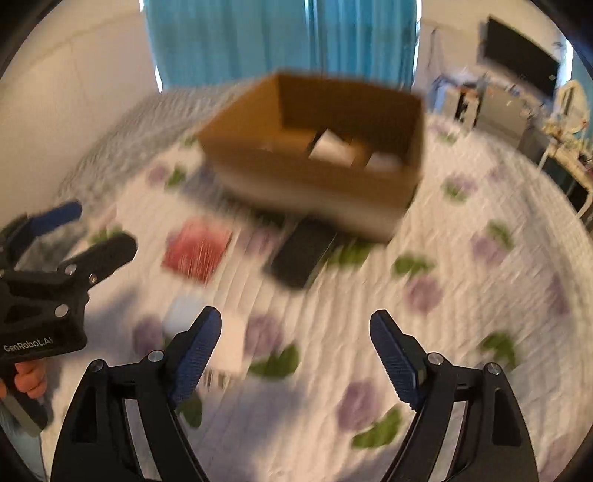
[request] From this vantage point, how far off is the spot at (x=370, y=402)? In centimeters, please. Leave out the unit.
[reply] 15
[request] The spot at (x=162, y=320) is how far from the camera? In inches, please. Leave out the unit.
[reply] 8
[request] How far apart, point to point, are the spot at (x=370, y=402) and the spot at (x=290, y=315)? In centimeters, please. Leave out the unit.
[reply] 11
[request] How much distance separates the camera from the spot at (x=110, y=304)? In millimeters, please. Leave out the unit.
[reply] 187
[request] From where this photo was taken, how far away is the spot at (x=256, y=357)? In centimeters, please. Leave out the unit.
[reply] 18
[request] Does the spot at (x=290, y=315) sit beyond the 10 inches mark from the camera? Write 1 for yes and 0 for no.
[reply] 0
